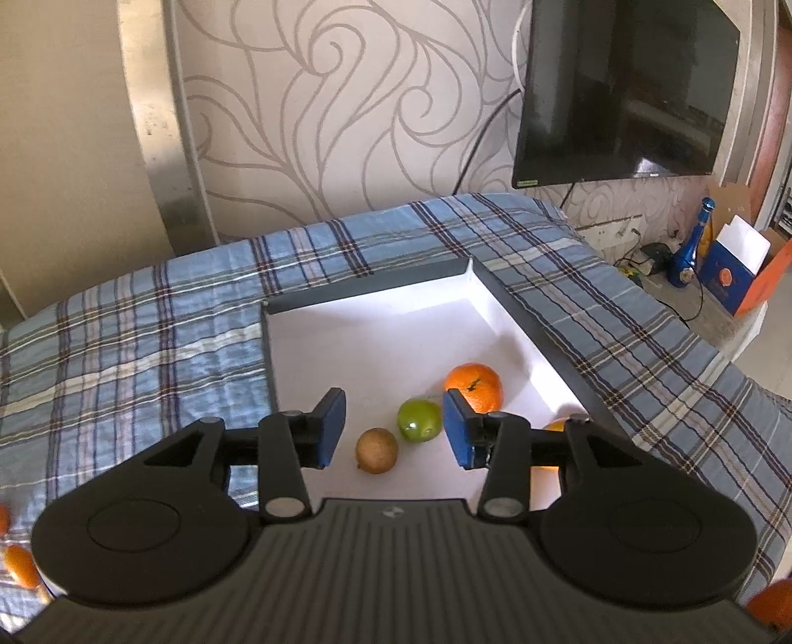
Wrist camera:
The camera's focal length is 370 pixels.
(1) To place the TV at the orange seen at <474, 388>, which direction across the image would it travel, left or right?
Solution: left
(2) Quick one: in the image, is the TV right of the white tray seen at <386, 342> or left of it?
Solution: right
(3) I'm curious, is the brown kiwi narrower than 10 millimeters? Yes or no?
Solution: no
(4) Compared with the brown kiwi, is the TV on the right or the left in the picture?
Solution: right
(5) When the TV is moved over to the brown kiwi, does it end up farther from the camera or closer to it?
Solution: closer
(6) Thinking about the orange seen at <474, 388>, would the TV need to go farther away from the camera or closer to the camera to end up in the same spot?
Solution: closer
(7) Camera-relative depth: does the TV move closer or farther to get to the white tray seen at <386, 342>?
Solution: closer
